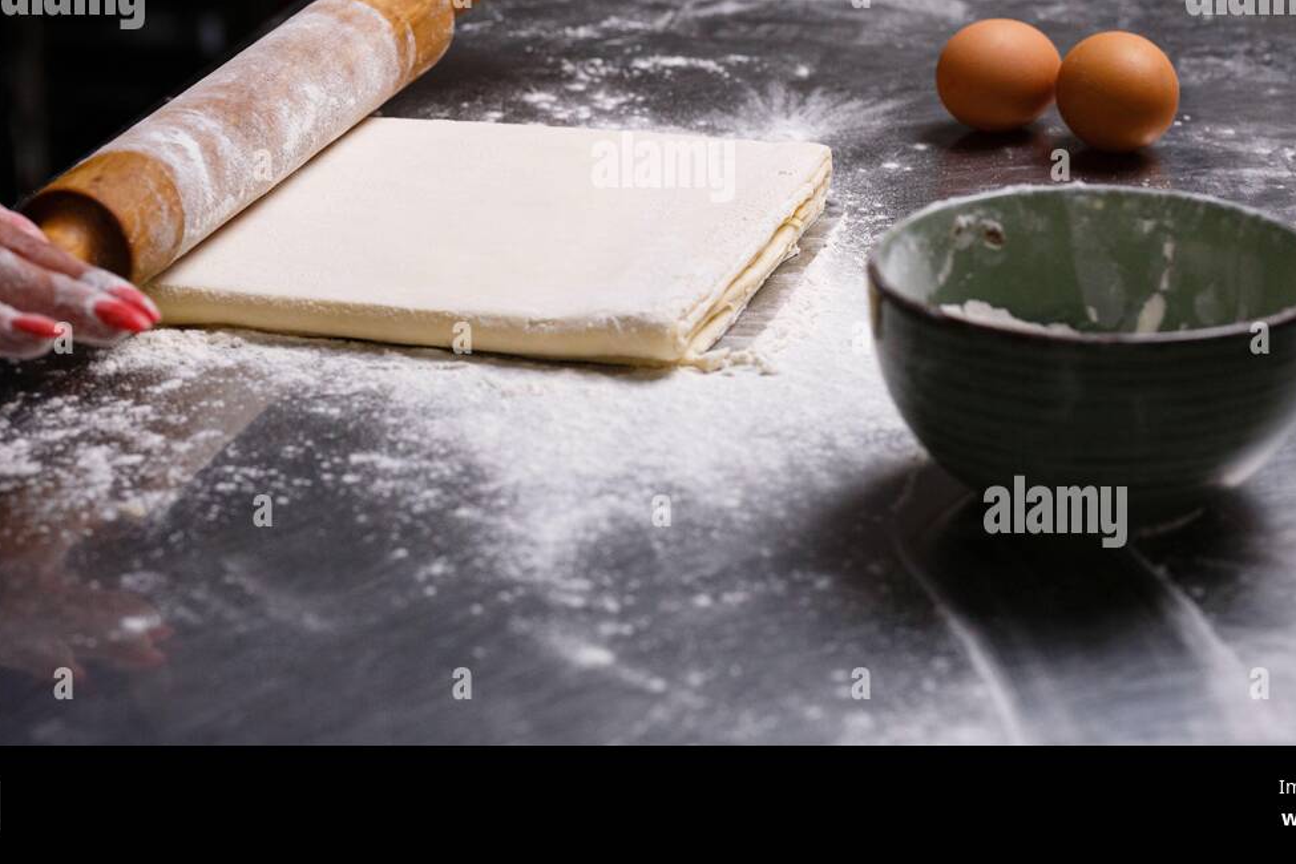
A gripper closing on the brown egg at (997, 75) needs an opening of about 0.045m.
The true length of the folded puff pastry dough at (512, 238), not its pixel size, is 0.242m.
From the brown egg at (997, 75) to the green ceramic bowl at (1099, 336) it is 0.352m.
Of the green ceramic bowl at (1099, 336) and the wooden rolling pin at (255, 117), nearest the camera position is the green ceramic bowl.
